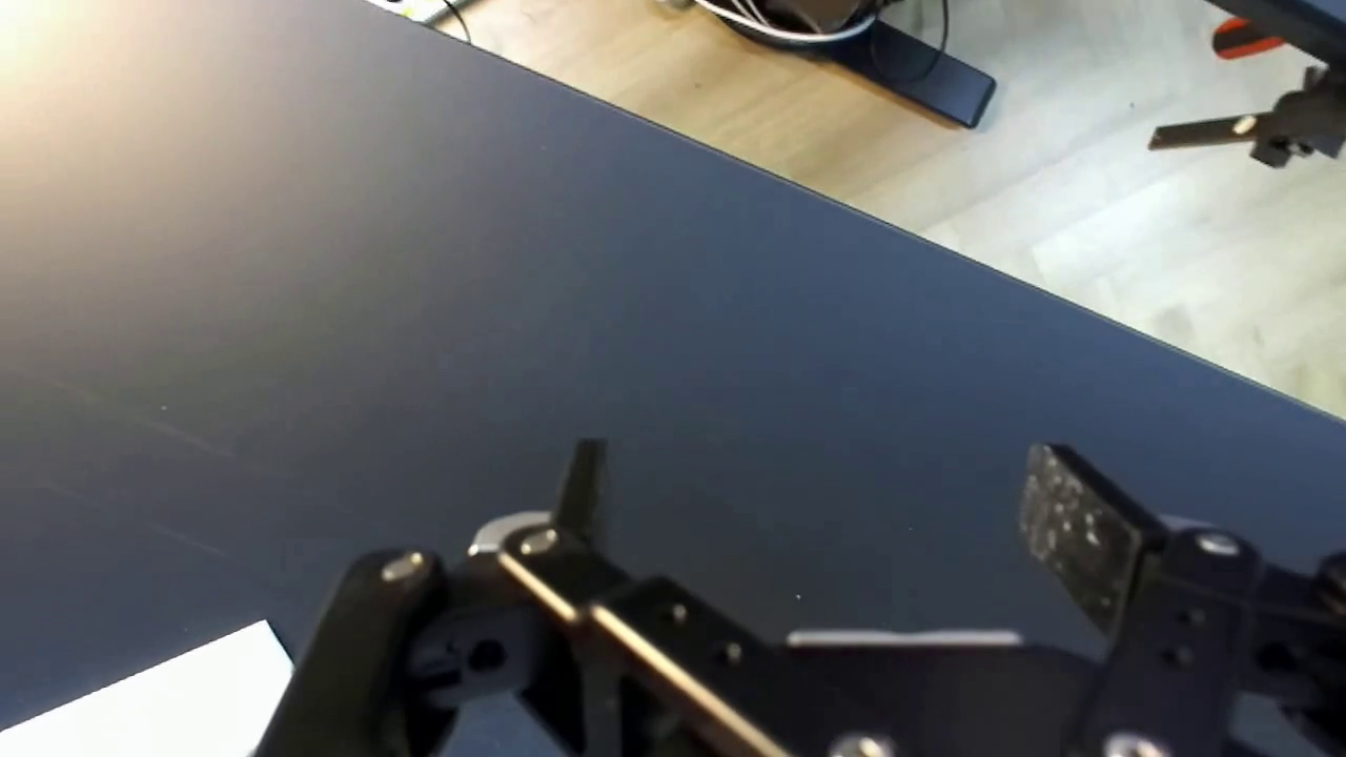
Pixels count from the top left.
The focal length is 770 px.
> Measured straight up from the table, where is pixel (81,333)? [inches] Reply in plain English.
It's 0.0 inches up.
